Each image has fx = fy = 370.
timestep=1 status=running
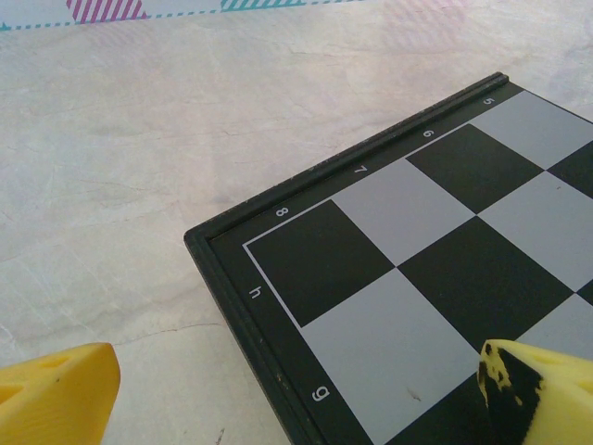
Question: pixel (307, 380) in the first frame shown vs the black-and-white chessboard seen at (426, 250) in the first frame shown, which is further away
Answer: The black-and-white chessboard seen at (426, 250) in the first frame shown

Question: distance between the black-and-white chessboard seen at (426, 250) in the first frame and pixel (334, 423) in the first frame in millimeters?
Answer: 66 millimetres

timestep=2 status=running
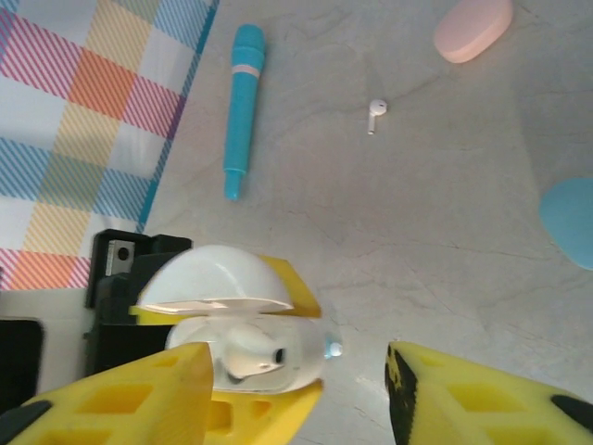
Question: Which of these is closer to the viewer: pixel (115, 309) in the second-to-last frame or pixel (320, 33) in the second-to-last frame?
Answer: Pixel (115, 309) in the second-to-last frame

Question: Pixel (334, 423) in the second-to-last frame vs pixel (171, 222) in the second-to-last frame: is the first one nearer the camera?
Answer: Yep

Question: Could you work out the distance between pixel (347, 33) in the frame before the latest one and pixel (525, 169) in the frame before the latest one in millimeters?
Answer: 227 millimetres

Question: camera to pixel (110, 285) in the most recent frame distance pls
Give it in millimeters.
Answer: 139 millimetres

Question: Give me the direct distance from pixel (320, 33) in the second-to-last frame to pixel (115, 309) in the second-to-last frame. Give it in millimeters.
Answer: 280 millimetres

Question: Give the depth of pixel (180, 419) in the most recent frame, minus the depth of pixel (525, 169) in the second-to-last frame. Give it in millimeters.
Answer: -79 millimetres

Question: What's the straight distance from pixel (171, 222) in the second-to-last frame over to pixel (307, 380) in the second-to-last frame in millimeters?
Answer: 129 millimetres

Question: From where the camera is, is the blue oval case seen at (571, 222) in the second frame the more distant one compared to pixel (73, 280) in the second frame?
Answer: Nope

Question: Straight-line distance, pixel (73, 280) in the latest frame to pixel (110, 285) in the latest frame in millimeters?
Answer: 637 millimetres

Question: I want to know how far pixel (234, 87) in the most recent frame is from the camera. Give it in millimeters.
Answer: 481 millimetres

